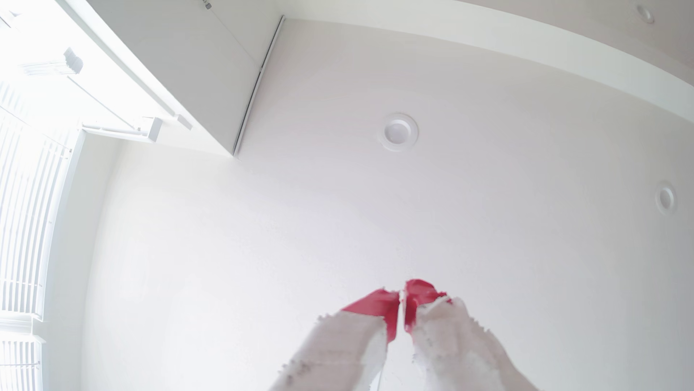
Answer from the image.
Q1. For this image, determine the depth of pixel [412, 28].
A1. Approximately 1.63 m.

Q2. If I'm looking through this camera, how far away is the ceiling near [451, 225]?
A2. Roughly 1.43 m.

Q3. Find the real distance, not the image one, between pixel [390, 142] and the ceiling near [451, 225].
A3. Best guess: 0.36 m.

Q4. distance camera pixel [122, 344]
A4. Roughly 1.48 m.

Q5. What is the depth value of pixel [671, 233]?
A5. Roughly 1.30 m.

